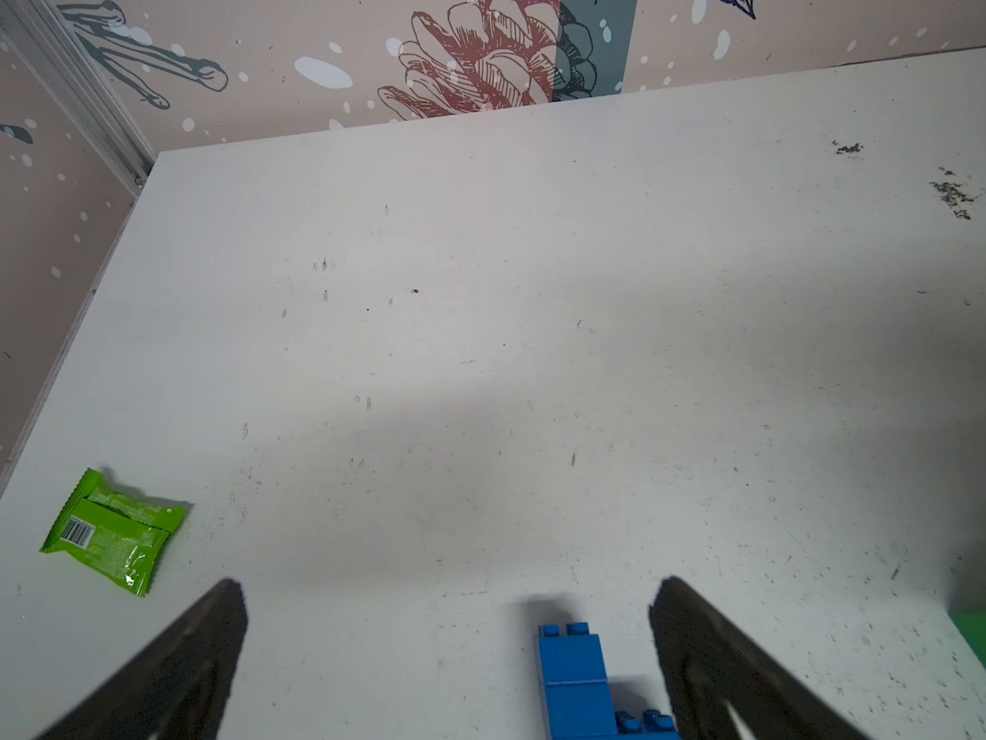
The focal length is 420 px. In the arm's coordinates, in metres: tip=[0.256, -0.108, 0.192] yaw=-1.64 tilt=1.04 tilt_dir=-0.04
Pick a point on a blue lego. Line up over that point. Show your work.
Blue lego: at (577, 697)
Spot straight below the gripper: (463, 627)
Gap right in the picture ≈ 0.056 m
Gap up in the picture ≈ -0.029 m
Picture right, in the arm's axes = (cos(yaw), sin(yaw)) = (cos(-1.64), sin(-1.64)) = (-0.069, -0.998)
Picture up, in the arm's axes = (-sin(yaw), cos(yaw)) = (0.998, -0.069)
Move = gap right · picture right + gap up · picture up = 0.056 · (-0.069, -0.998) + (-0.029) · (0.998, -0.069) = (-0.033, -0.054) m
Target = tip + move = (0.256, -0.108) + (-0.033, -0.054) = (0.223, -0.162) m
Length of the move = √((-0.033)² + (-0.054)²) = 0.063 m
Already lined up (within 0.02 m)? 0.063 ≥ 0.02, so no
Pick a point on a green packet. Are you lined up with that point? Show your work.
Green packet: at (109, 528)
Spot straight below the gripper: (463, 627)
Gap right in the picture ≈ -0.236 m
Gap up in the picture ≈ 0.055 m
Picture right, in the arm's axes = (cos(yaw), sin(yaw)) = (cos(-1.64), sin(-1.64)) = (-0.069, -0.998)
Picture up, in the arm's axes = (-sin(yaw), cos(yaw)) = (0.998, -0.069)
Move = gap right · picture right + gap up · picture up = -0.236 · (-0.069, -0.998) + 0.055 · (0.998, -0.069) = (0.071, 0.232) m
Target = tip + move = (0.256, -0.108) + (0.071, 0.232) = (0.327, 0.124) m
Length of the move = √(0.071² + 0.232²) = 0.243 m
Lined up (within 0.02 m)? 0.243 ≥ 0.02, so no
